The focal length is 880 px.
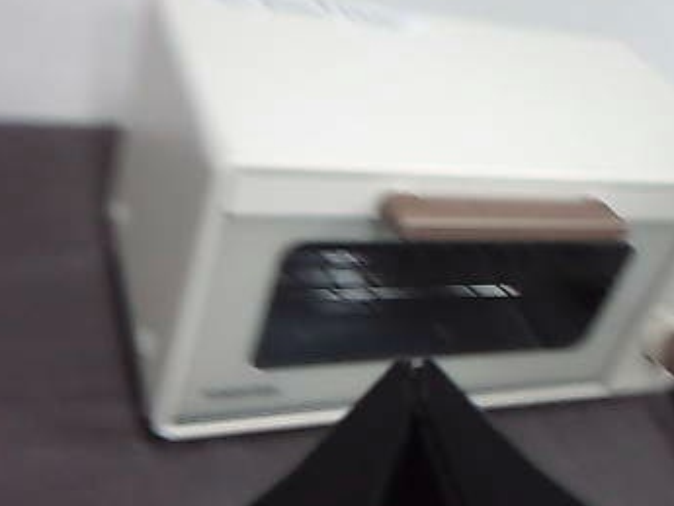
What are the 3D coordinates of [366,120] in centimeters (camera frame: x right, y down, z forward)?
(1.5, -6.8, 45.0)

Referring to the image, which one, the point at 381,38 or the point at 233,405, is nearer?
the point at 233,405

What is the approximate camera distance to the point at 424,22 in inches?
23.27

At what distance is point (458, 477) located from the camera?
9.4 centimetres

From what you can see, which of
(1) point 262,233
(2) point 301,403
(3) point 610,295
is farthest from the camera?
(3) point 610,295

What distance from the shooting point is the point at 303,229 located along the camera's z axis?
16.70 inches

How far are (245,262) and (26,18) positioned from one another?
1.235ft

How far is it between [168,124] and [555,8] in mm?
533

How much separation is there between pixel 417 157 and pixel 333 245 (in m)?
0.060

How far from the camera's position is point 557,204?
45.4 cm

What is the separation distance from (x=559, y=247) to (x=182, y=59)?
0.778 feet

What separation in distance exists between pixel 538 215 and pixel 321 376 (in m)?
0.153

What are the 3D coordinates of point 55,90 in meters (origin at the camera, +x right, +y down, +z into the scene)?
(-0.228, -0.133, 0.741)

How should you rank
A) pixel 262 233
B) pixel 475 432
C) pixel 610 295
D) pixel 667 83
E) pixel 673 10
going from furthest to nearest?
1. pixel 673 10
2. pixel 667 83
3. pixel 610 295
4. pixel 262 233
5. pixel 475 432

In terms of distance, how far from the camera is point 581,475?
0.569 m

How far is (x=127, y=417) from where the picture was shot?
1.725ft

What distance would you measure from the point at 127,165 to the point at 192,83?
143mm

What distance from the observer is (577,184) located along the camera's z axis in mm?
459

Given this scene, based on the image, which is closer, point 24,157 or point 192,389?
point 192,389

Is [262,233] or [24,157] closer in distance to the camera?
[262,233]

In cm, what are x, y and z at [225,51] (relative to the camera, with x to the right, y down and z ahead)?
(-5.9, -10.8, 47.8)

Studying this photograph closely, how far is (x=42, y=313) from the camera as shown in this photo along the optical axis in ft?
1.888

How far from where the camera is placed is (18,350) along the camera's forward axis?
54.7 centimetres
